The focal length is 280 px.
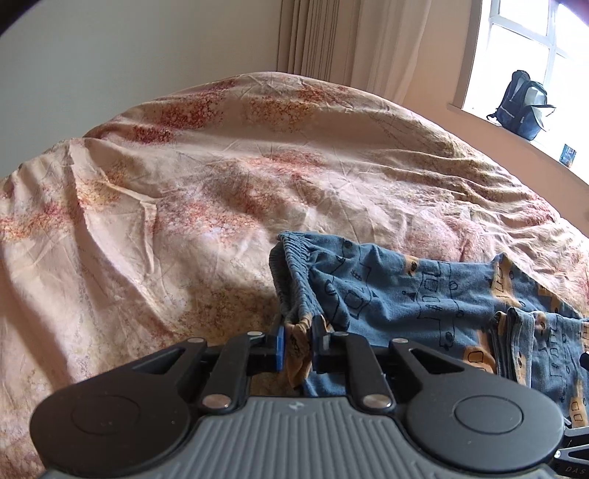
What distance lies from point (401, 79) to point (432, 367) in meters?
1.729

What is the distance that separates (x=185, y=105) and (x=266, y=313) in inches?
18.82

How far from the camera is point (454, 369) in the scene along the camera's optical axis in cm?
7.1

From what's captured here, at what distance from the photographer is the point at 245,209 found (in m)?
0.302

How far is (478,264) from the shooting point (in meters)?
0.240

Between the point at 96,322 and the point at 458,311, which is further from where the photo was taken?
the point at 458,311

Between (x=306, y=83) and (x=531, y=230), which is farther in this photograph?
(x=306, y=83)

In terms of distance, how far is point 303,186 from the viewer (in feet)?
1.065

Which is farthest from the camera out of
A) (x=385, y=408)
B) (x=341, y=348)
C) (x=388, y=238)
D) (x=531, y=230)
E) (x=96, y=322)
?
(x=531, y=230)

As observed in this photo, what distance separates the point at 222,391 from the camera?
0.063 m

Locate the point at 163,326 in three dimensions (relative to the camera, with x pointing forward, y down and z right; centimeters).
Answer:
(17.3, 5.0, -9.5)

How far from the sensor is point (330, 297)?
6.73 inches

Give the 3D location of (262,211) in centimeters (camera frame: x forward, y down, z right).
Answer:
(29.8, -4.9, -3.9)

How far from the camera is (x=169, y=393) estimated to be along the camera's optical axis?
2.32 inches

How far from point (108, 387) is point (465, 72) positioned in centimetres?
184.6

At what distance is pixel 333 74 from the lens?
1535 millimetres

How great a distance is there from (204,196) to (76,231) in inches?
6.56

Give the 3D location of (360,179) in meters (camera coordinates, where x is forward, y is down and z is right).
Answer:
(0.386, -0.112, 0.093)

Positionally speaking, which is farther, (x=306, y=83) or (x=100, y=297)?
(x=306, y=83)

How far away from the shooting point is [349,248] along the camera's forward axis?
0.207 metres

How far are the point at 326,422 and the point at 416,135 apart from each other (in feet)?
1.700

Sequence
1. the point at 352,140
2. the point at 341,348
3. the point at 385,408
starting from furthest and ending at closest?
the point at 352,140, the point at 341,348, the point at 385,408

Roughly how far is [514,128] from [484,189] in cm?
140.8
